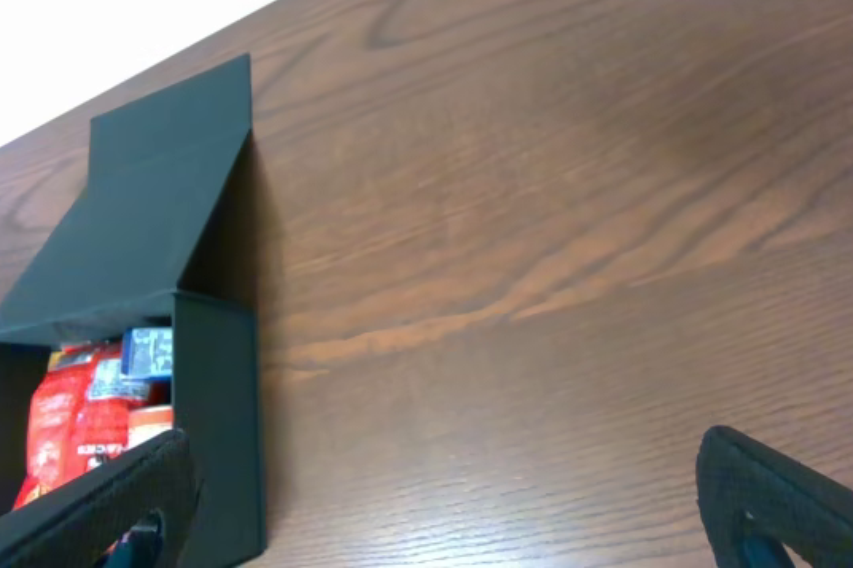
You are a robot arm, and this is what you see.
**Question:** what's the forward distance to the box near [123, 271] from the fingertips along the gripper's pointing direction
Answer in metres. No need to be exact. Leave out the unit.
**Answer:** 0.27

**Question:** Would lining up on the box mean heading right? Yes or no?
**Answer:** No.

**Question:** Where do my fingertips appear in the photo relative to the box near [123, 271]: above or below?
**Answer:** Below.

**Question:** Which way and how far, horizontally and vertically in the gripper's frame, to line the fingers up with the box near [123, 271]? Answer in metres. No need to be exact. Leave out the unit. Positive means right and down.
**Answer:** [-0.24, 0.08]

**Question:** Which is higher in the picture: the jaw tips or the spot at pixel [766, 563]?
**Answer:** The jaw tips.

